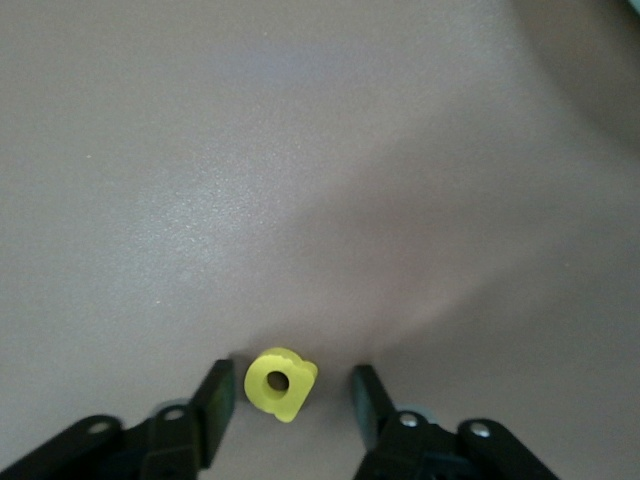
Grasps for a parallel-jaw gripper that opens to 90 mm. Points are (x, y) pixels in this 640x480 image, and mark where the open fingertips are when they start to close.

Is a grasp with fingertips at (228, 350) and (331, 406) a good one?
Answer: Yes

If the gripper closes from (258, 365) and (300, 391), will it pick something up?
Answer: No

